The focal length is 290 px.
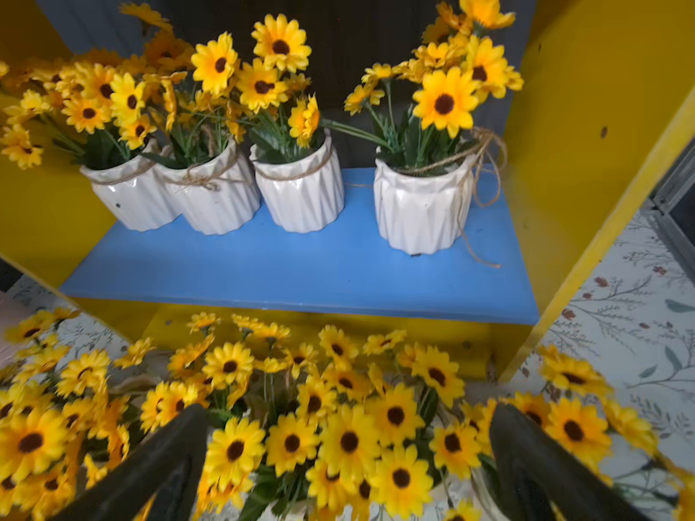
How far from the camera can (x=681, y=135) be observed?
0.385ft

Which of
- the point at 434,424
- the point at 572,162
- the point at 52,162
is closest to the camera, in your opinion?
the point at 572,162

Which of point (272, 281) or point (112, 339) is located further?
point (112, 339)

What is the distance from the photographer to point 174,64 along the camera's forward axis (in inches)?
11.36

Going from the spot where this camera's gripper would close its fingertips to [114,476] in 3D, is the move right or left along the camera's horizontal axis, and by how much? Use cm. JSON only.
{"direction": "left", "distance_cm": 5.4}

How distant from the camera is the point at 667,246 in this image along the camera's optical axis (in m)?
0.418

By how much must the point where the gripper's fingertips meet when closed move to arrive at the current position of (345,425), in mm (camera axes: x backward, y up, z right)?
(-93, -49, -4)

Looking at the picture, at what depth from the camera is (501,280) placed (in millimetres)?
259

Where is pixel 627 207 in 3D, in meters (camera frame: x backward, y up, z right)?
(-0.147, 0.025, 0.145)

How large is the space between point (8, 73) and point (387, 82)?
0.348 metres

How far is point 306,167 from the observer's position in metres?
0.278

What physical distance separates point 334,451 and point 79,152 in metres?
0.392

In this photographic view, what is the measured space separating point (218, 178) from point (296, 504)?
28.0cm

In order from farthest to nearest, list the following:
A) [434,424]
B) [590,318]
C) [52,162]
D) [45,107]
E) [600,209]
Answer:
[590,318] → [52,162] → [45,107] → [434,424] → [600,209]

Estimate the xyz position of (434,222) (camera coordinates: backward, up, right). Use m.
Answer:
(-0.254, 0.032, 0.076)

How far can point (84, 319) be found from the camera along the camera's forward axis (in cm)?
49.3

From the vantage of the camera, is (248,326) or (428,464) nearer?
(428,464)

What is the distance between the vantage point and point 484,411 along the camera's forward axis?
0.208 m

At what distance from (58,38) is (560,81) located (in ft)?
1.651

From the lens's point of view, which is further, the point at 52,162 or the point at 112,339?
the point at 112,339

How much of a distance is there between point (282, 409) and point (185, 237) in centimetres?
23.0

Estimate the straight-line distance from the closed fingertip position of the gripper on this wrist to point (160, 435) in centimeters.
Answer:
5.5

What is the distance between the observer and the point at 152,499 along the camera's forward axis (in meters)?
0.079

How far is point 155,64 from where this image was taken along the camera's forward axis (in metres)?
0.296

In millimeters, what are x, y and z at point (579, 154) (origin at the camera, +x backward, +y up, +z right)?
(-180, 62, 146)

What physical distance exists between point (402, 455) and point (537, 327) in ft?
0.486

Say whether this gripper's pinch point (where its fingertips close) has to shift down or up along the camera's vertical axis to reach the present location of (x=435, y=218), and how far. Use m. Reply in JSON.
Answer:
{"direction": "up", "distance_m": 0.083}
